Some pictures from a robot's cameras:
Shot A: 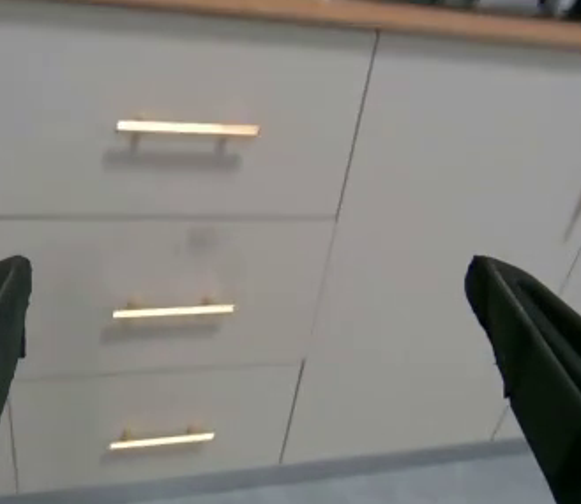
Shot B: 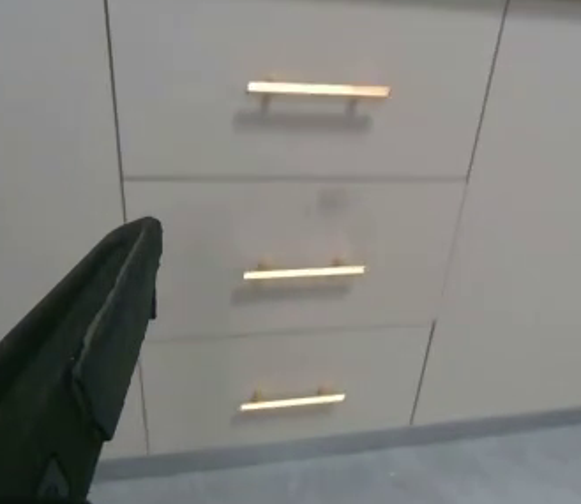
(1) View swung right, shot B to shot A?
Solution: yes
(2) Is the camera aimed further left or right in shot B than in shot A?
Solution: left
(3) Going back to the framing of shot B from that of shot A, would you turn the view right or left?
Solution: left
